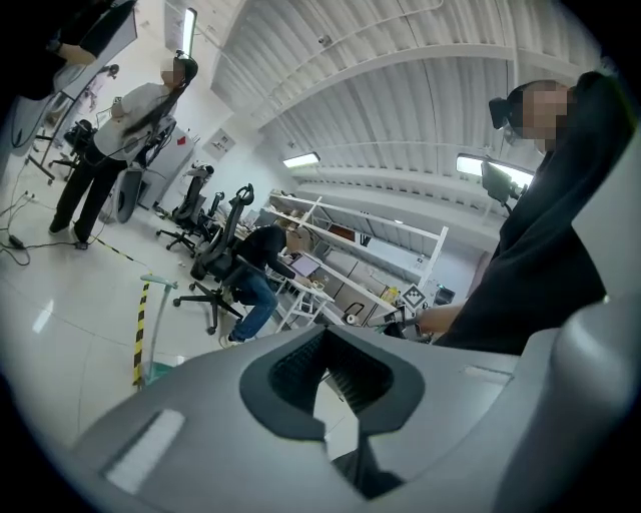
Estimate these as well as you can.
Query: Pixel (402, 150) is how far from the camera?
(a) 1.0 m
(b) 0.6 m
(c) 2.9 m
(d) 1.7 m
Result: d
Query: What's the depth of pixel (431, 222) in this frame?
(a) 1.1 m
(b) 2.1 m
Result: b
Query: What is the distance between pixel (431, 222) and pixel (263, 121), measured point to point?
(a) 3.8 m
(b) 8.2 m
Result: a
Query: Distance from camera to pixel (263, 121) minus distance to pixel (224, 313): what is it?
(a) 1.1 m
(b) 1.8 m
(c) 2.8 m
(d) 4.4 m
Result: a
